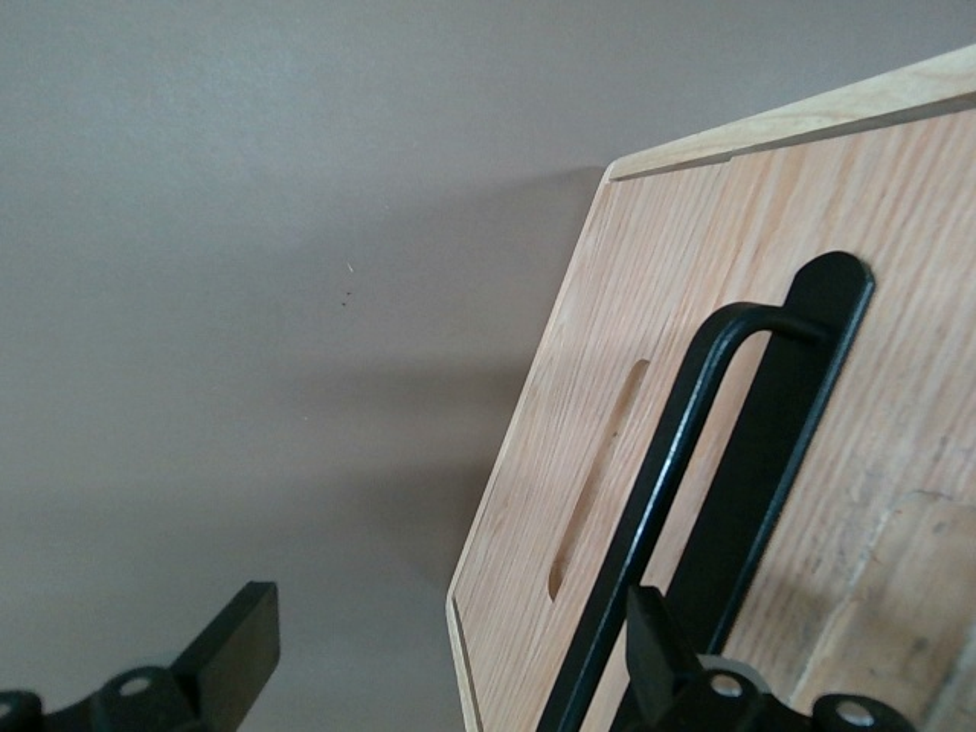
Check the wrist cam and decide if the hand goes up or down to aim at the black bar handle at x=661, y=473. up
Which way must you shift to be aligned with the black bar handle at x=661, y=473: left or right? right
